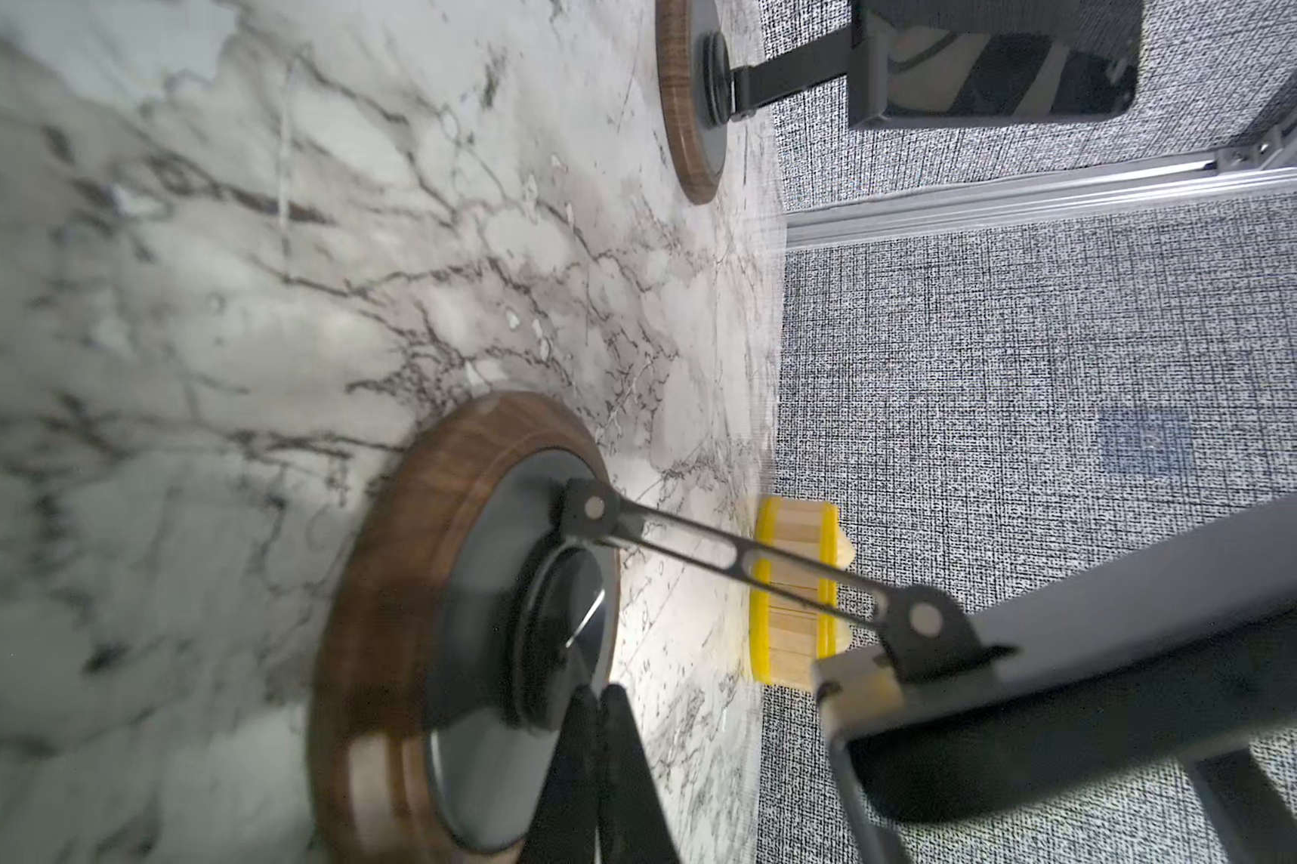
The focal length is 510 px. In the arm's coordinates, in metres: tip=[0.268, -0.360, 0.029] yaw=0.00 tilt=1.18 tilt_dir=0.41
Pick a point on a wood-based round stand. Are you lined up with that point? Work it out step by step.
Wood-based round stand: at (428, 755)
Going straight down, the gripper lands at: (562, 698)
Offset right in the image ≈ -0.029 m
Offset up in the image ≈ 0.007 m, ignoring height (the point only appears below the landing spot because of the viewpoint)
Image right, in the arm's axes = (cos(yaw), sin(yaw)) = (cos(0.00), sin(0.00)) = (1.000, 0.000)
Image up, in the arm's axes = (-sin(yaw), cos(yaw)) = (0.000, 1.000)
Move = offset right × image right + offset up × image up = -0.029 × (1.000, 0.000) + 0.007 × (0.000, 1.000) = (-0.029, 0.007) m
Goal = tip + move = (0.268, -0.360) + (-0.029, 0.007) = (0.239, -0.353) m
Length of the move = √((-0.029)² + 0.007²) = 0.030 m
Lined up (within 0.02 m)? 0.030 ≥ 0.02, so no
